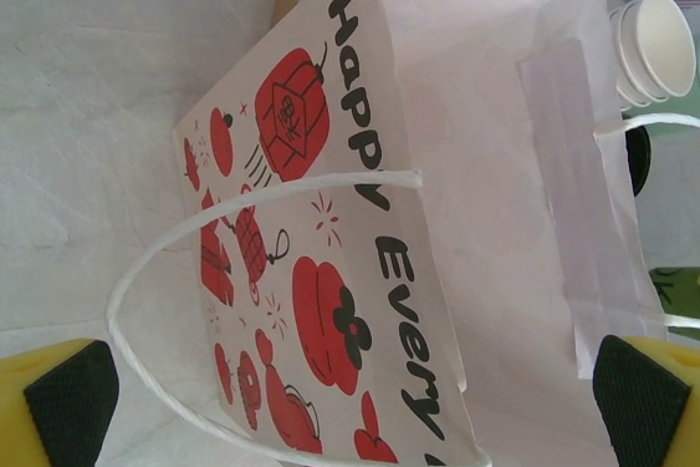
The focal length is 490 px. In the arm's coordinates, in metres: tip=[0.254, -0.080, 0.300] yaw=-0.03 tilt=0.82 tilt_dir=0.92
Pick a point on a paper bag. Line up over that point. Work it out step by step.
Paper bag: pixel (348, 292)
Going straight down, the gripper lands at: (131, 297)
Gap right in the picture: about 0.043 m
Gap up in the picture: about 0.010 m
Picture right, in the arm's axes = (cos(yaw), sin(yaw)) = (cos(-0.03), sin(-0.03)) = (1.000, -0.030)
Picture up, in the arm's axes = (-sin(yaw), cos(yaw)) = (0.030, 1.000)
Move = gap right * picture right + gap up * picture up = 0.043 * (1.000, -0.030) + 0.010 * (0.030, 1.000) = (0.043, 0.009) m
New position = tip + move = (0.254, -0.080) + (0.043, 0.009) = (0.297, -0.071) m
Length of the move = sqrt(0.043^2 + 0.009^2) = 0.044 m
Lined up before the move (within 0.02 m)? 0.044 >= 0.02, so no
